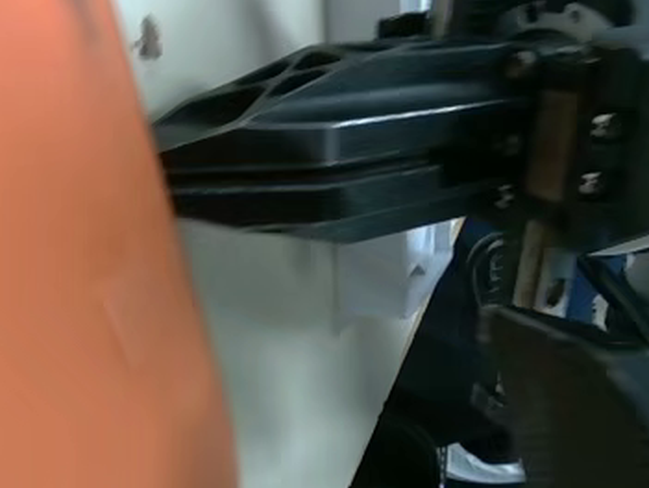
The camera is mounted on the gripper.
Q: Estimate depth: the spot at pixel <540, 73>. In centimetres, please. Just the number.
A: 13.0
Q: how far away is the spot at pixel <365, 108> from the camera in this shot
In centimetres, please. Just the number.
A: 11.1
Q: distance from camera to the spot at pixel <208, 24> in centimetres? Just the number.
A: 13.1
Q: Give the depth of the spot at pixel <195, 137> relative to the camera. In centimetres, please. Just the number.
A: 10.6
